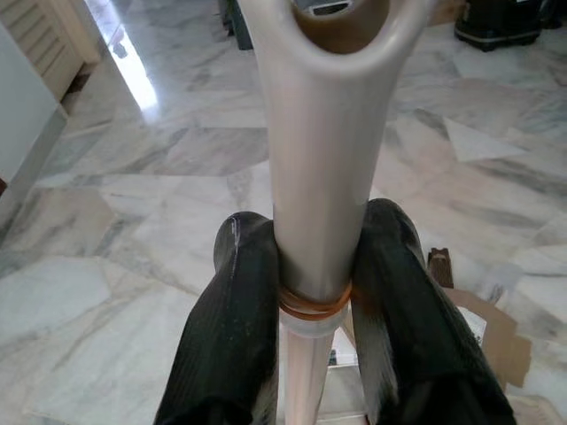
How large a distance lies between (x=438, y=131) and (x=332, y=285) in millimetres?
1289

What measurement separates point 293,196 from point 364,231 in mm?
24

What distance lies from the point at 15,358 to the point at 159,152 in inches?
31.33

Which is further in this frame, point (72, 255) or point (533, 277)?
point (72, 255)

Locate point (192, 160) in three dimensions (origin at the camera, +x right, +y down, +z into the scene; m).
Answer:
(-0.347, -0.183, 1.322)

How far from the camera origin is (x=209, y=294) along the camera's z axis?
0.217 ft

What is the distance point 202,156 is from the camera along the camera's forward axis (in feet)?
4.364

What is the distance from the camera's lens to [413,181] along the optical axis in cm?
108.7

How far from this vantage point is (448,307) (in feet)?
0.215

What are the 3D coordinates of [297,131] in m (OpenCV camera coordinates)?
(0.002, -0.013, 0.061)

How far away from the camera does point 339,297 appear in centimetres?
8.8

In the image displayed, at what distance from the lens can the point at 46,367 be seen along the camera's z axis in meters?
0.852

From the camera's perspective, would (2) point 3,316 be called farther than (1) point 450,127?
No

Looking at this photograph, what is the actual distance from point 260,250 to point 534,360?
863mm

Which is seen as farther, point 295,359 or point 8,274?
point 8,274

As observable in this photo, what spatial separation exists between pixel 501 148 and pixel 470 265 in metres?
0.480

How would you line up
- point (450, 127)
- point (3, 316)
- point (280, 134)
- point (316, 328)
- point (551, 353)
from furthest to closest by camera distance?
point (450, 127)
point (3, 316)
point (551, 353)
point (316, 328)
point (280, 134)

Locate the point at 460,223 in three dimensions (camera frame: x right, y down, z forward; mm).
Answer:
(462, 35, 958)

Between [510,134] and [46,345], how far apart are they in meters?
1.481

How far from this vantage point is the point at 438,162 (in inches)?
44.41

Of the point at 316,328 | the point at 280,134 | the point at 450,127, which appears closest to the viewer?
the point at 280,134

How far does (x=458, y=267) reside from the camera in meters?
0.872

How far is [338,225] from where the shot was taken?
7.5 cm
